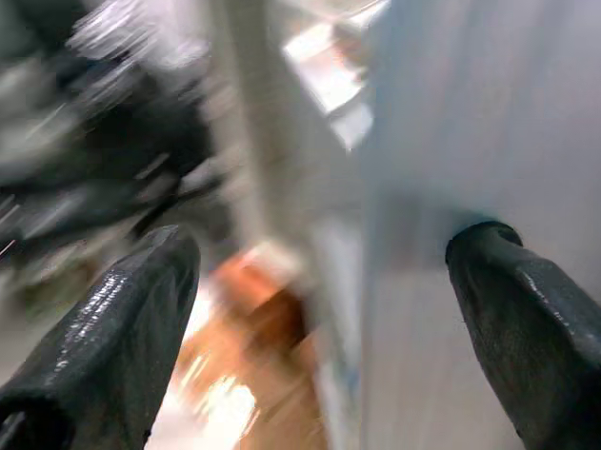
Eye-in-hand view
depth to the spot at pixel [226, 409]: 88.6 centimeters
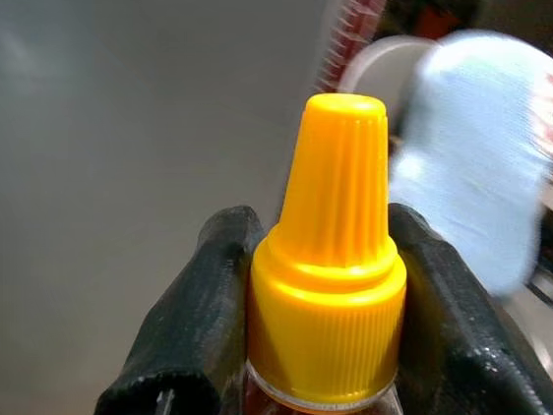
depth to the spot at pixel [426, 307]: 6.4 centimeters
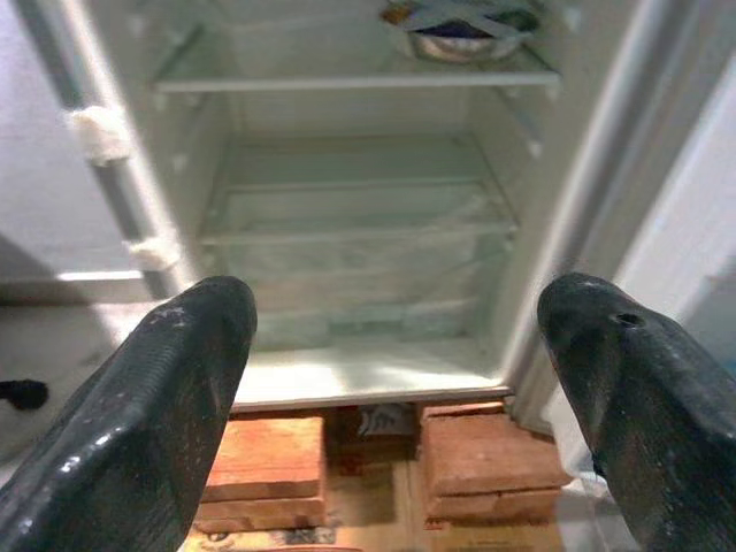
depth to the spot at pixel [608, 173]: 39.6 centimeters
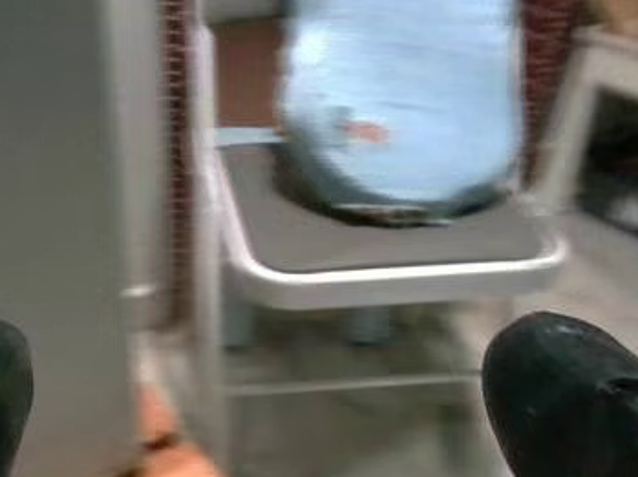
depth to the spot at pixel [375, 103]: 88.0 centimeters
